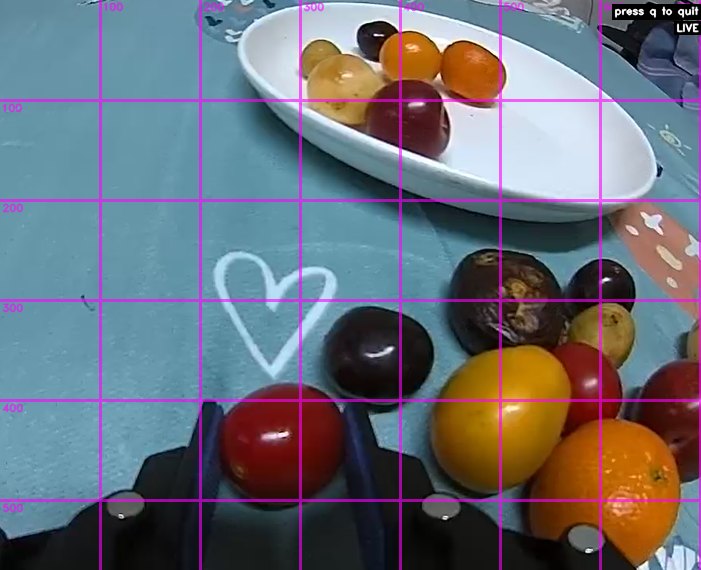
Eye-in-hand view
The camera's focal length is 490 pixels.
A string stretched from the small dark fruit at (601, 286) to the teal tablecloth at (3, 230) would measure 24cm.
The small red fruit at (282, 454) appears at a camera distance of 10cm.
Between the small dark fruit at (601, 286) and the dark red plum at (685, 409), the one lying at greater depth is the small dark fruit.
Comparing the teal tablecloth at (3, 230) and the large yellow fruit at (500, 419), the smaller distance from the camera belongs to the large yellow fruit.
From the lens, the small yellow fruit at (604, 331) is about 16cm away.
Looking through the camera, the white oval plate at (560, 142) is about 29cm away.
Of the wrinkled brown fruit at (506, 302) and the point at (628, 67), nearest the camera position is the wrinkled brown fruit at (506, 302).
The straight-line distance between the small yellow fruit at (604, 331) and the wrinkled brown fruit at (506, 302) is 4cm.
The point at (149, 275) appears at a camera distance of 16cm.
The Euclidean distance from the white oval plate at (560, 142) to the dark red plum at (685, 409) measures 21cm.
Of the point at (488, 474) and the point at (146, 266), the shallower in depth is the point at (488, 474).
